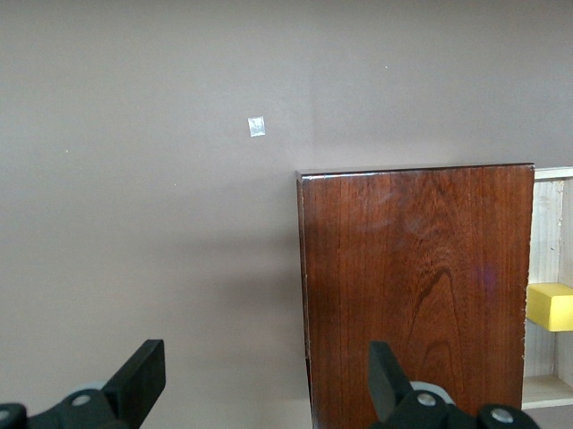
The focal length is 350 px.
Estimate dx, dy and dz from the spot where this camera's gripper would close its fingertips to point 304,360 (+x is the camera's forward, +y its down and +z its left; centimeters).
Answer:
(46.2, 19.6, -3.9)

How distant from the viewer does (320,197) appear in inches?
14.73

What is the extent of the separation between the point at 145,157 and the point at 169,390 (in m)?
0.420

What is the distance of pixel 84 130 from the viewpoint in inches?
21.98

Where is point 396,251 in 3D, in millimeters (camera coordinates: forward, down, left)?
(386, 37, -119)

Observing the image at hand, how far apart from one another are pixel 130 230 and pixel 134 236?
0.013 m

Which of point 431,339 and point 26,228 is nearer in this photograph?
point 431,339

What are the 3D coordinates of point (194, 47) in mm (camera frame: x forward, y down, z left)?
(543, -269, 149)

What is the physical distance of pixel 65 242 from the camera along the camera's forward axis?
1.920 feet

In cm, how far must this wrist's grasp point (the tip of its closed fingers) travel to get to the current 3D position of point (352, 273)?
23.8

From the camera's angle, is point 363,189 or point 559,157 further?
point 559,157

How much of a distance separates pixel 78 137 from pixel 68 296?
0.901 feet

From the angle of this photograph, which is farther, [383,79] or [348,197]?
[383,79]

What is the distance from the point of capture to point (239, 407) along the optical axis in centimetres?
64.0

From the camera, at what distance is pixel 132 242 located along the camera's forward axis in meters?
0.588

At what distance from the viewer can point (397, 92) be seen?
1.845 feet

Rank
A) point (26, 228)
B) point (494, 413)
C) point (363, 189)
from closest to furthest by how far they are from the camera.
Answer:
point (494, 413), point (363, 189), point (26, 228)

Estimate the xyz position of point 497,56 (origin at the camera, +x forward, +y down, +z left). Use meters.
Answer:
(0.558, -0.263, -0.338)

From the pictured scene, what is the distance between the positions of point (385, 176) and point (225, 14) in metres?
0.378

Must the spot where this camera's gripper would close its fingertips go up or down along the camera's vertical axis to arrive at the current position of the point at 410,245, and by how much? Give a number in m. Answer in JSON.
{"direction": "up", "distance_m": 0.032}

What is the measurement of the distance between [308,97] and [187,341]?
0.471 m

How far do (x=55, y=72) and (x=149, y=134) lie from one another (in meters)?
0.172

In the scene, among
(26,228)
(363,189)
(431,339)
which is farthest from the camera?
(26,228)

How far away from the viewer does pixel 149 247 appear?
1.936ft

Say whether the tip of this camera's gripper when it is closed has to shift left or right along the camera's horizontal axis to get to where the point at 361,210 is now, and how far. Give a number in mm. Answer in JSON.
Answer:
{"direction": "right", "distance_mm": 89}

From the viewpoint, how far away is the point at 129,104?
554mm

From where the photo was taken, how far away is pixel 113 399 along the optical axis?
114 millimetres
